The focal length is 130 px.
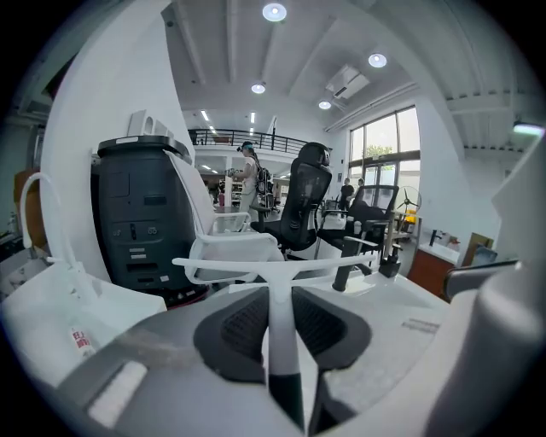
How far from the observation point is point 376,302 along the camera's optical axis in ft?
0.988

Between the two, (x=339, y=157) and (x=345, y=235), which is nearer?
(x=345, y=235)

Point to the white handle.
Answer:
(281,340)

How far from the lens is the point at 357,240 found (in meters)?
0.320

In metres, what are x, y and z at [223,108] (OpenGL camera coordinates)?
(-2.048, 4.469, -3.949)

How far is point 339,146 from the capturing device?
15.173 feet

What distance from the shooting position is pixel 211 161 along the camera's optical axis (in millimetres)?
4815

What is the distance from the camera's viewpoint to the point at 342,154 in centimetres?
456.6

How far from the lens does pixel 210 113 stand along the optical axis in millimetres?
3955

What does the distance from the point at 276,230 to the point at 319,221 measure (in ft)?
1.596

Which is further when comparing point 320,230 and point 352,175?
point 352,175

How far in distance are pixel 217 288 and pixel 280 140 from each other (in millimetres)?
5634

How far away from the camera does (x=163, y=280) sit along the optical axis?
0.563m

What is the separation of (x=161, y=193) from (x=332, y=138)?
655.4 centimetres

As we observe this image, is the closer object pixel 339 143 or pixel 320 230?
pixel 320 230

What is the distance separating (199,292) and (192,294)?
53 millimetres

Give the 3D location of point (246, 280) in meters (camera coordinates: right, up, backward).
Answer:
(-0.130, -0.263, -0.532)

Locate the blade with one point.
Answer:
(273, 268)

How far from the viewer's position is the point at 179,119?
2.111 meters
